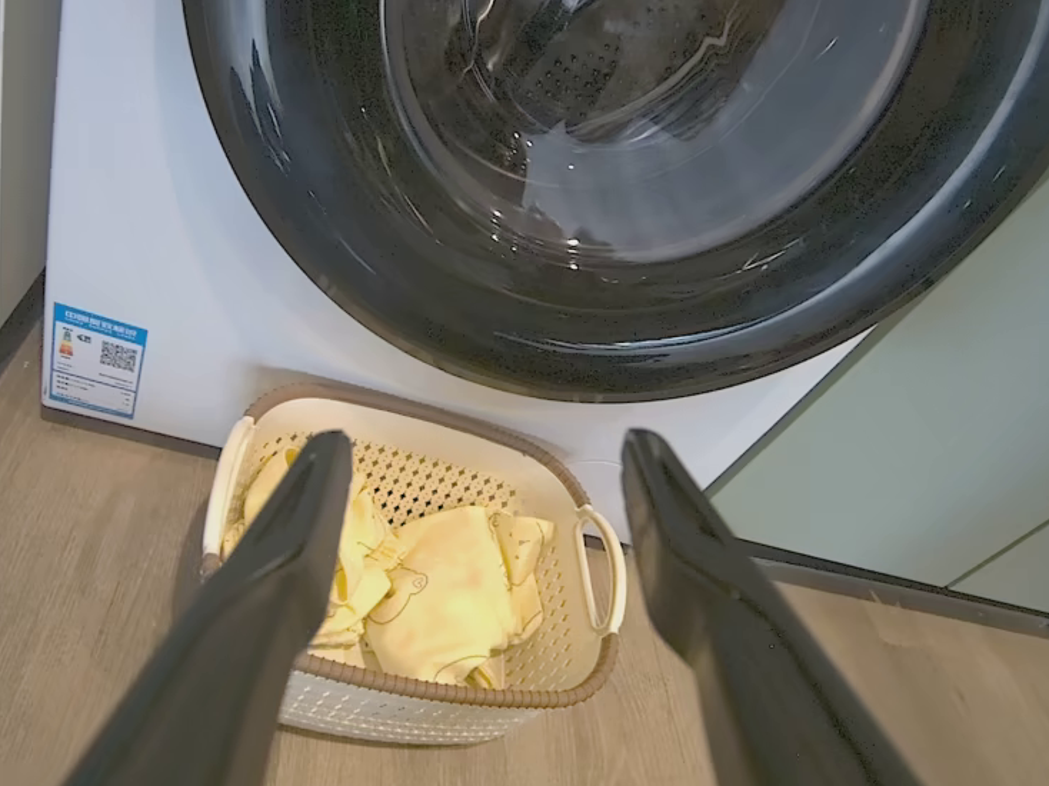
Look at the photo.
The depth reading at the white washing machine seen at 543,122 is 0.450 m.
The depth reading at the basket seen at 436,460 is 0.627 m.
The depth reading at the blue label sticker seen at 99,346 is 0.550 m.
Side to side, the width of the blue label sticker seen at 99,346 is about 0.073 m.
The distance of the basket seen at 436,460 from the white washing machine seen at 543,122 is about 0.314 m.
